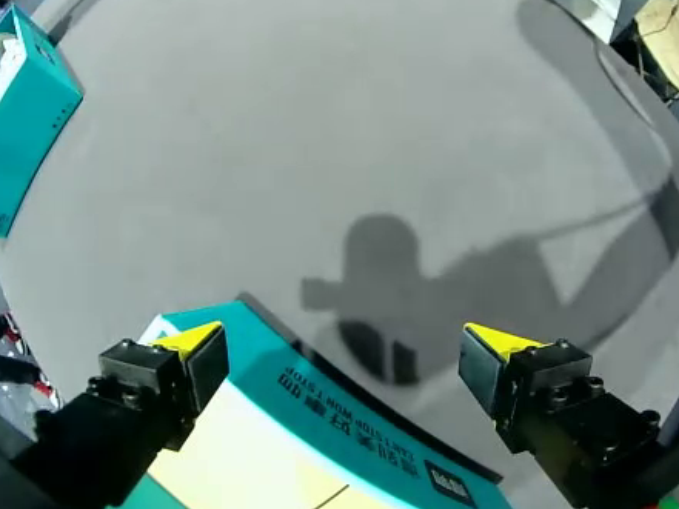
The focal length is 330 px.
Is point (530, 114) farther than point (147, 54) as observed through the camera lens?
No

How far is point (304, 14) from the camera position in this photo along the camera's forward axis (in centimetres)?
33.1

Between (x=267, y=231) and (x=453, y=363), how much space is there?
0.23 metres

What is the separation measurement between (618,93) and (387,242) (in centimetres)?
41.3

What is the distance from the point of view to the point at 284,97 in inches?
12.81

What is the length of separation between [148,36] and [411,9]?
1.278 ft

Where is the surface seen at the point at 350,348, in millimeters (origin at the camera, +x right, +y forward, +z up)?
(10, 307, -91)

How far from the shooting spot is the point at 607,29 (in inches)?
20.15

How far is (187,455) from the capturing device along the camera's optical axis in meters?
0.30

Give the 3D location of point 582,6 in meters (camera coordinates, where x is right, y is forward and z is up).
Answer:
(0.693, 0.520, 0.682)

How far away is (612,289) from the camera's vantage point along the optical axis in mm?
289

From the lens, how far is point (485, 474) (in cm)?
28.9

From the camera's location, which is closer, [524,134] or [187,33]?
[524,134]

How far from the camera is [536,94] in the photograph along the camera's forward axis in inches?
12.04

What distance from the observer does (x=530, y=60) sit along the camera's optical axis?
0.31 meters

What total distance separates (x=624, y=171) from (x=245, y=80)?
49.5 centimetres

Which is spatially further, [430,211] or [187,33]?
[187,33]

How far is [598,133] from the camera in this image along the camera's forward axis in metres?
0.30

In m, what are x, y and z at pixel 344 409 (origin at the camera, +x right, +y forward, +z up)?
(0.002, 0.254, -0.132)

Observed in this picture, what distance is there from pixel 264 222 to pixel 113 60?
385 mm

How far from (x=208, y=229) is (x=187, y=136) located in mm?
117
